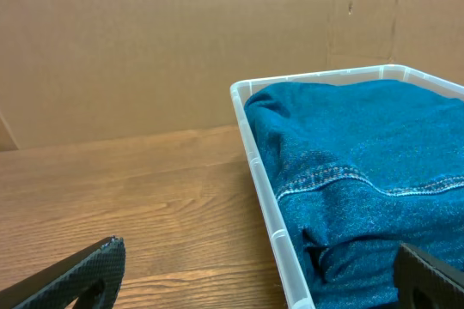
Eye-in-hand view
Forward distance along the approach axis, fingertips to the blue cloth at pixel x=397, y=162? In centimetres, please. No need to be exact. ~13 centimetres
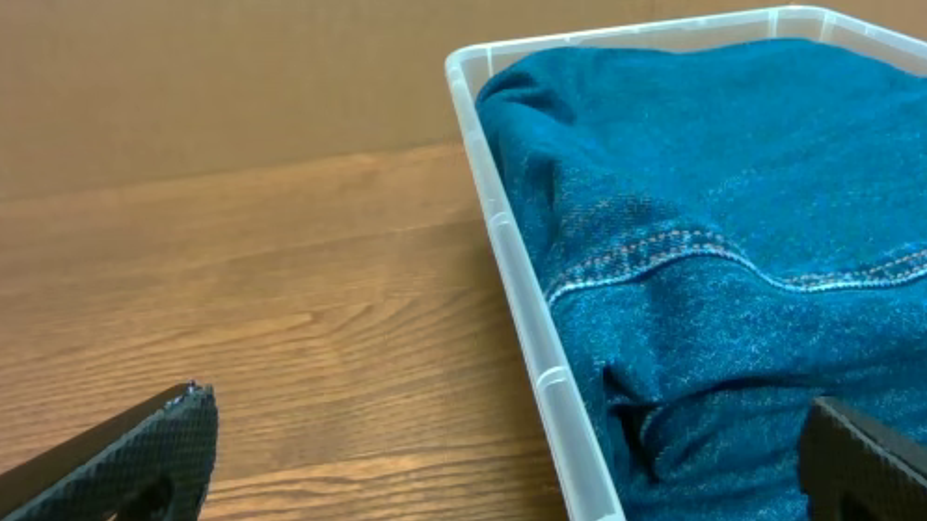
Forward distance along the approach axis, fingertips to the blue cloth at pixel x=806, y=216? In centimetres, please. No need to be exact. ~13 centimetres
